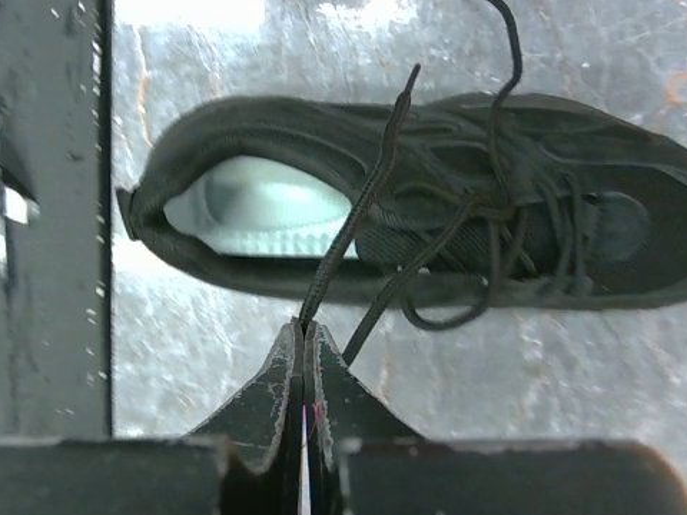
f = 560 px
How far back from the lens is the shoe at (474, 212)? (in cm) Answer in a sentence. The camera is separated from the shoe at (474, 212) by 21.4 cm.
For this image, determine the depth of the metal rail at (2, 176). (in cm) Answer in a sentence. The scene depth at the metal rail at (2, 176) is 31.7 cm.
Measure the shoe at (474, 212) to the point at (369, 130), straight line. (in cm) Answer in a sentence. The 3D distance between the shoe at (474, 212) and the point at (369, 130) comes to 5.3 cm.
Find the distance between the point at (481, 178) and the camera. (in cm) Answer in a sentence. Relative to the camera, the point at (481, 178) sits at a depth of 22.4 cm.
quick check: the point at (46, 211) or the point at (480, 183) closer to cam? Answer in a sentence. Comparing the point at (46, 211) and the point at (480, 183), the smaller distance from the camera belongs to the point at (480, 183).
How far off is the point at (369, 130) from whoever took this picture? (in cm) Answer in a sentence. The point at (369, 130) lies at roughly 22.7 cm from the camera.
